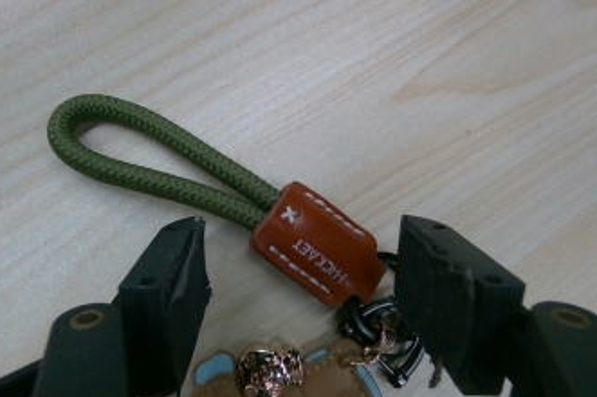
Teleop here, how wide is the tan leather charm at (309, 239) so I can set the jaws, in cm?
2.3 centimeters or so.

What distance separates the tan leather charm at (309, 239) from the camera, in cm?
Roughly 10.8 centimeters from the viewpoint.

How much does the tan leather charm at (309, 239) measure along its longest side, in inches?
Looks like 1.5 inches.

